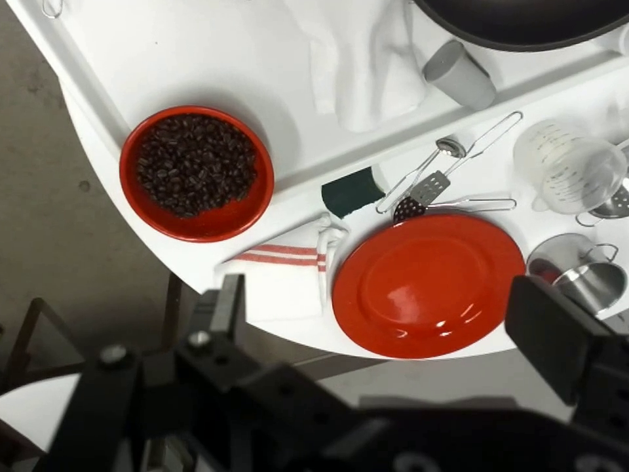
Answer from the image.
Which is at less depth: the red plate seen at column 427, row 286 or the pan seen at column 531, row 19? It's the pan.
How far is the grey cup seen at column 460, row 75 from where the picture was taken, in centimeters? It's 47.7 centimeters away.
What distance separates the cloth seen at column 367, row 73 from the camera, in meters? Estimated at 0.479 meters.
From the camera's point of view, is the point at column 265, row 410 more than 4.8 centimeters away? Yes
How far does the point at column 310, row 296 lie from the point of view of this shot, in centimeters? Depth: 62.8 centimeters.
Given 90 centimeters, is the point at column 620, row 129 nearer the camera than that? Yes
